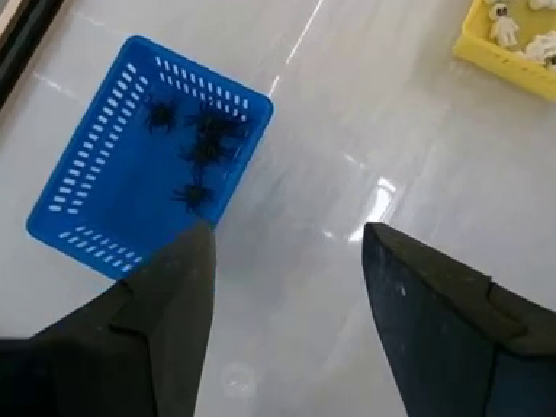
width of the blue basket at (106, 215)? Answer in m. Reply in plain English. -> From the image, the width of the blue basket at (106, 215) is estimated at 0.113 metres.
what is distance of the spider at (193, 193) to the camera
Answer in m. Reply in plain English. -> Seen from the camera, the spider at (193, 193) lies at a depth of 0.361 metres.
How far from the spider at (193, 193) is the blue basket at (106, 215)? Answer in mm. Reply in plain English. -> Measured point to point, the blue basket at (106, 215) and the spider at (193, 193) are 70 millimetres apart.
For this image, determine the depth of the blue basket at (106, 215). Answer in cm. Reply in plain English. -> From where the picture was taken, the blue basket at (106, 215) is about 36.2 centimetres away.
